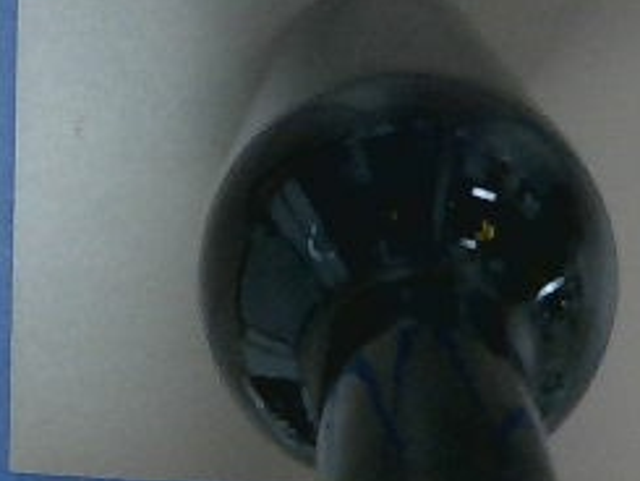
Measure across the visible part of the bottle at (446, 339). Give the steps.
Actual size ≈ 6.6 cm
Opposite edges: (210, 339), (604, 339)
Size in pixels = 604 − 210 = 394 px
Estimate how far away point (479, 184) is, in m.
0.19
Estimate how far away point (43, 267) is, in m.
0.36
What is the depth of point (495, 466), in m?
0.13
